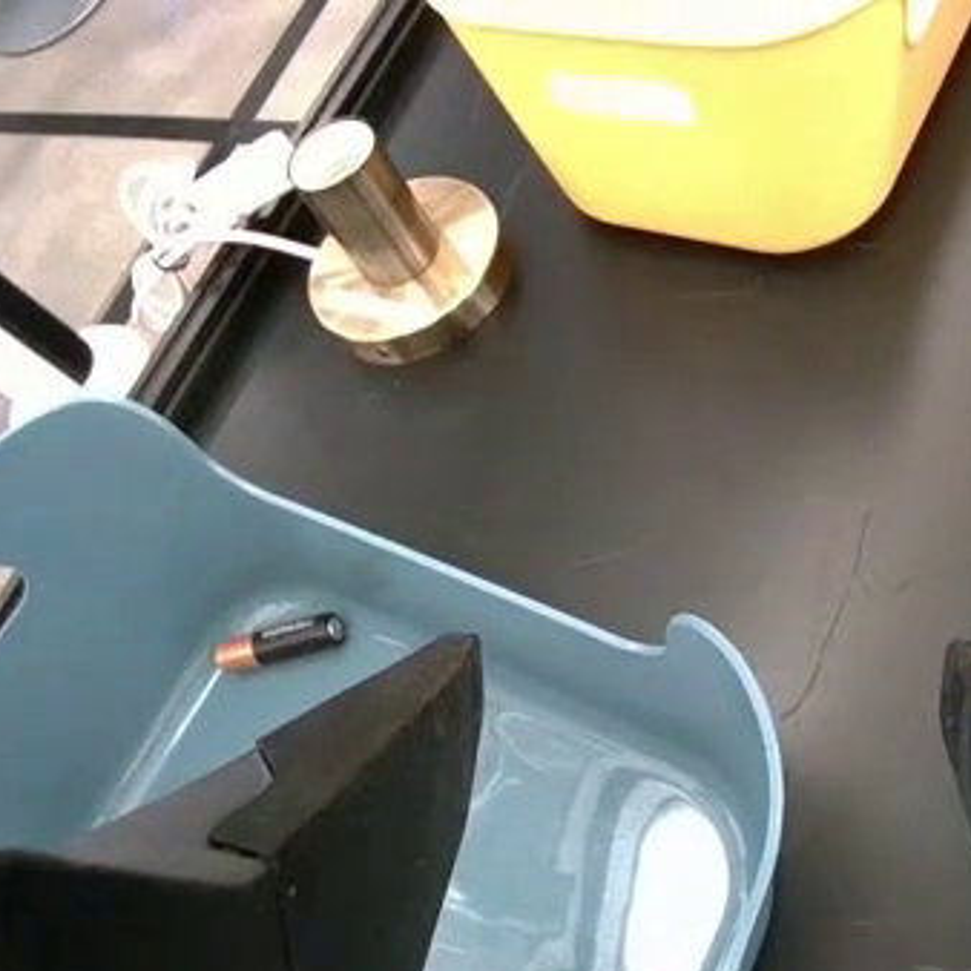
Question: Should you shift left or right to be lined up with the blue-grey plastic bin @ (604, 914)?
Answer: Should be left.

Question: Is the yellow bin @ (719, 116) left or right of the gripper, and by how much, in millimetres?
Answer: Looks like 24 mm to the right.

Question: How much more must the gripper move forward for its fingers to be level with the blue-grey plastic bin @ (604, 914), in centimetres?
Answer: Roughly 14.7 cm.

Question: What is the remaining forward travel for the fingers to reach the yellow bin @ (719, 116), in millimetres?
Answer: Around 292 mm to go.

